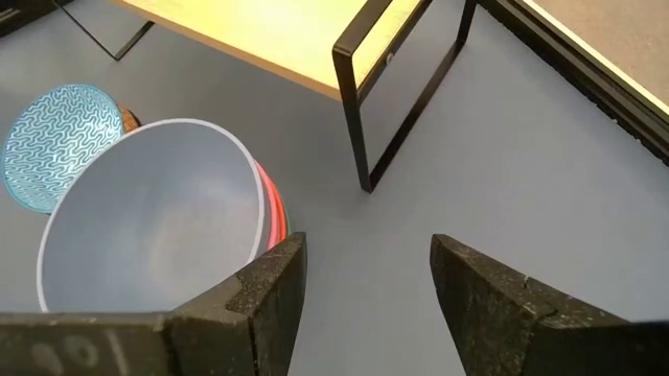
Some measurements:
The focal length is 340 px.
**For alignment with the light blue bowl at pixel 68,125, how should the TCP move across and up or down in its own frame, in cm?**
left 24.9 cm, up 0.6 cm

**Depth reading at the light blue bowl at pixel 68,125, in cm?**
about 29.5 cm

